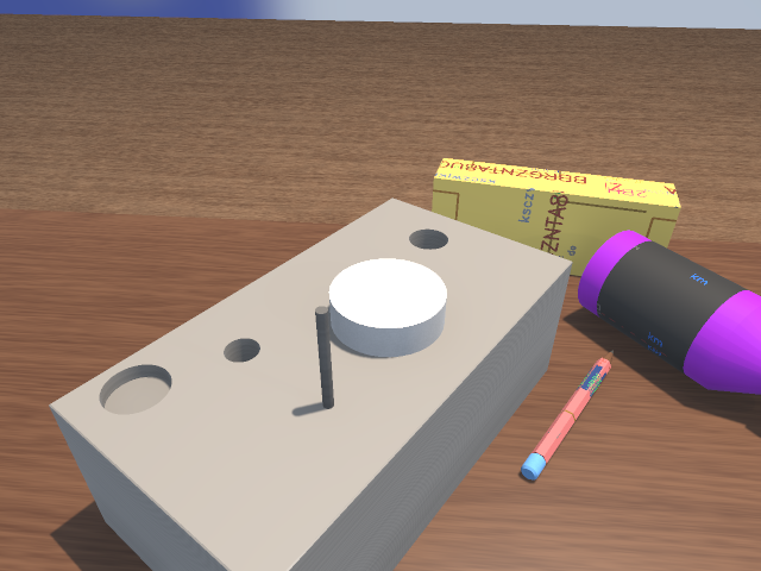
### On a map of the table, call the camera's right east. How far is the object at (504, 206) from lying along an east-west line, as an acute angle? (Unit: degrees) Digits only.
16

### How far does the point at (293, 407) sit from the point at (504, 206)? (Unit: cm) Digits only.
24

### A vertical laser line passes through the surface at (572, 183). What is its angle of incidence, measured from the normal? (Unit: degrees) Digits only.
0

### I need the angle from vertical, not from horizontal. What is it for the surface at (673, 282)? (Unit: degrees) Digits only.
61

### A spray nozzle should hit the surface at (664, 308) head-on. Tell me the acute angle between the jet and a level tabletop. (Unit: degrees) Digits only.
30

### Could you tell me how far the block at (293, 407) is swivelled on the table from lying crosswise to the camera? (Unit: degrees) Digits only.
52

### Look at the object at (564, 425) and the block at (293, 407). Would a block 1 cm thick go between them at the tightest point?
yes

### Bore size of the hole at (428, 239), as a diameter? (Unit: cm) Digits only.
2

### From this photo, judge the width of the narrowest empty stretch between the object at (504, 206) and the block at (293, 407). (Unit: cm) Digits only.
6

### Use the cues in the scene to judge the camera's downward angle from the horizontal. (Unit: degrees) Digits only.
36

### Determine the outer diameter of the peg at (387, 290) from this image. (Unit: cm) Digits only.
5

